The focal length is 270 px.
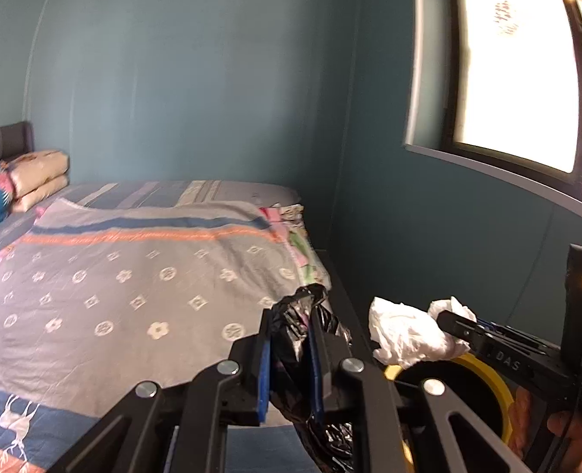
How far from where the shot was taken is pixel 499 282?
17.94 inches

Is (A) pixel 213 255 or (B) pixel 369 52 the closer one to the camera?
(A) pixel 213 255

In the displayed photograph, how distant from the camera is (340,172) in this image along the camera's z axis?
175.5 centimetres

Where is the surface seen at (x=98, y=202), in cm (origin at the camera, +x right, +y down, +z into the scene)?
(-106.9, -20.4, 118.3)

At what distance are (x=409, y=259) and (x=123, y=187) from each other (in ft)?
5.550

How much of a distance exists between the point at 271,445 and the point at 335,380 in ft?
1.062

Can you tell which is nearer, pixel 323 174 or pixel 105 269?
pixel 105 269

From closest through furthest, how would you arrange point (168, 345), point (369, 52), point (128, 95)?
1. point (168, 345)
2. point (369, 52)
3. point (128, 95)

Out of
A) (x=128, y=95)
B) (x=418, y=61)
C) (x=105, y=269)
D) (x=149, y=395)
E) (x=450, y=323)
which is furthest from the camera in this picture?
(x=128, y=95)

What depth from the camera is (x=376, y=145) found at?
1192 mm

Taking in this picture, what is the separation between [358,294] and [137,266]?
41.01 inches

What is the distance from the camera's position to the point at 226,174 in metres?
1.704

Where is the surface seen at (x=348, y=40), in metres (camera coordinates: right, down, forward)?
(0.392, -1.330, 1.401)

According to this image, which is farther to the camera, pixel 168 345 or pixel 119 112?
pixel 119 112

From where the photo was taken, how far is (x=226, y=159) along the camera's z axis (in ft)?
5.463

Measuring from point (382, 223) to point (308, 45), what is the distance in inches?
49.61

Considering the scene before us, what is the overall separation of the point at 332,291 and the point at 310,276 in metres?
0.821

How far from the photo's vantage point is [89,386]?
1.003 feet

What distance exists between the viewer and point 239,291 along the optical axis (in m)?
0.614

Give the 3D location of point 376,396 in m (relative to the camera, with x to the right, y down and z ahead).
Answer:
(0.024, 0.044, 0.061)

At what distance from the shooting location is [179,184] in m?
1.548

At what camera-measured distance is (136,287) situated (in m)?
0.574

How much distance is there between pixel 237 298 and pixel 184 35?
68.83 inches
